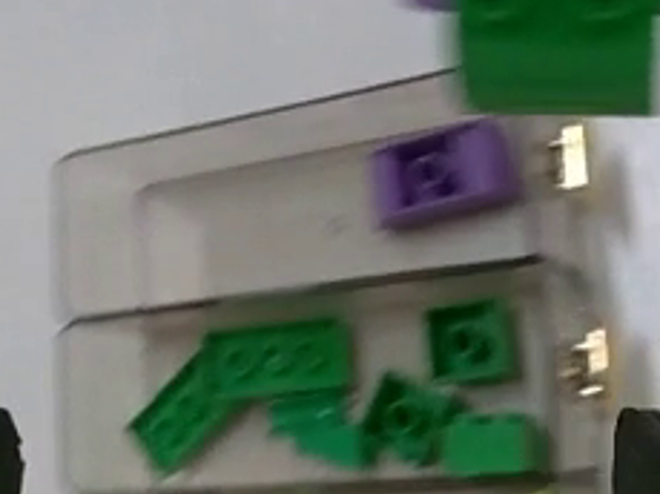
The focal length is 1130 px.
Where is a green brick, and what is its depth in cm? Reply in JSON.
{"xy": [268, 357], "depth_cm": 50.1}
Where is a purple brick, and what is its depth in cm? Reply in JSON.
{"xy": [451, 170], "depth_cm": 47.2}
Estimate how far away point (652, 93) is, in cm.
16.9
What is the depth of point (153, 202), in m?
0.564
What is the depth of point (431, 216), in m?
0.480
